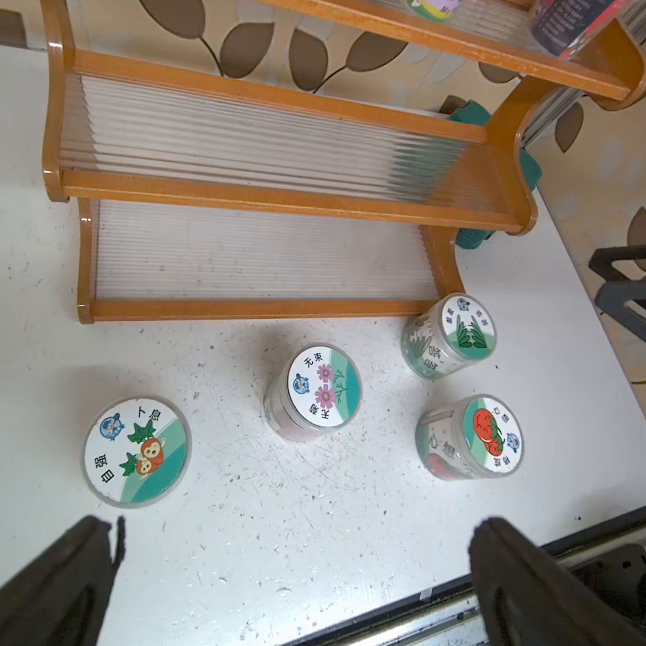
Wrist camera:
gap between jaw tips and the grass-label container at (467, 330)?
Looks like 16.4 inches.
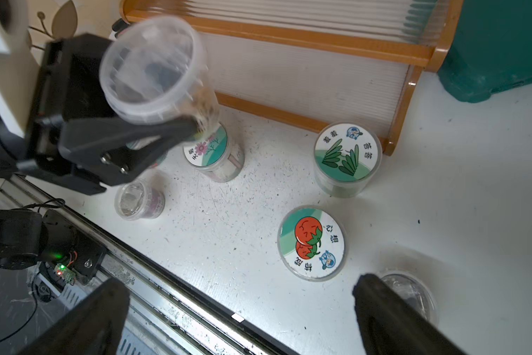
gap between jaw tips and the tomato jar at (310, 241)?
Looks like 8.5 inches.
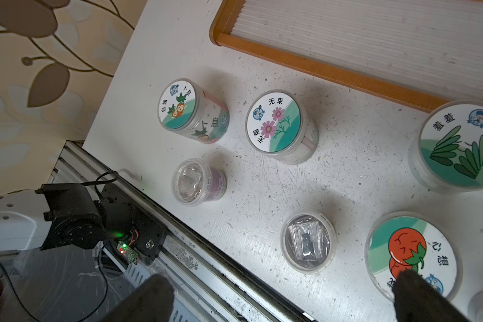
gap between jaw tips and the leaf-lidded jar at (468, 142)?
Looks like 9.3 inches.
